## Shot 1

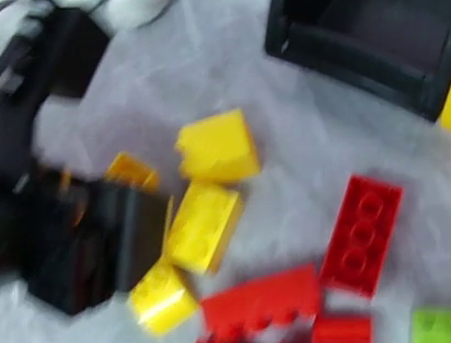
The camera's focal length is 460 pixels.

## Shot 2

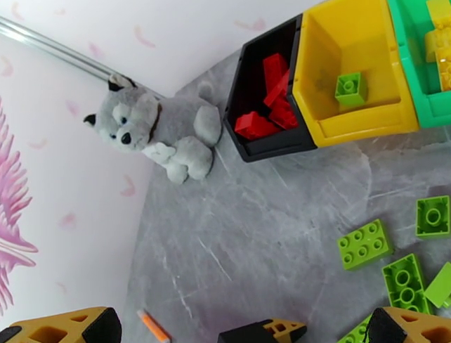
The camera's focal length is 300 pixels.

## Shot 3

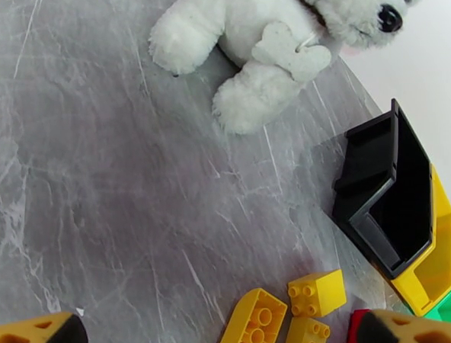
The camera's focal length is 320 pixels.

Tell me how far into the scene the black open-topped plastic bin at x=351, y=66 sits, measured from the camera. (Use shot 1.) Approximately 267 mm.
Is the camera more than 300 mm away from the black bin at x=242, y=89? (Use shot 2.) Yes.
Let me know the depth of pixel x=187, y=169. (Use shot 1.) Estimated at 274 mm.
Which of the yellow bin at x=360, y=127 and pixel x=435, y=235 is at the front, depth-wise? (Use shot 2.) pixel x=435, y=235
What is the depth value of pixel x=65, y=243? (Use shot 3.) Estimated at 162 mm.
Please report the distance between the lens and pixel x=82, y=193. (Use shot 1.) It's roughly 211 mm from the lens.
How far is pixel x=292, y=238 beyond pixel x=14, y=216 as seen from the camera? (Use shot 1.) 82 mm farther.
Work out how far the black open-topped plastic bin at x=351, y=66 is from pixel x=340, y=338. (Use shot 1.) Somewhere around 157 mm.
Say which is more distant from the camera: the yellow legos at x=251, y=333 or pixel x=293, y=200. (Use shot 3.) The farther one is pixel x=293, y=200.
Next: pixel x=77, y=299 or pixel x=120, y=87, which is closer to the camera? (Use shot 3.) Pixel x=77, y=299 is nearer the lens.
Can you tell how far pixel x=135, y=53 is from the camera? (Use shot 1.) About 364 mm.
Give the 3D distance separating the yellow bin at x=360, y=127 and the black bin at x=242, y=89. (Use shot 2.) Around 193 mm.
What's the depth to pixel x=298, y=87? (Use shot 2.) Depth: 294 mm.
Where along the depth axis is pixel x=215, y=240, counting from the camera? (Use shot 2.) It's 441 mm away.
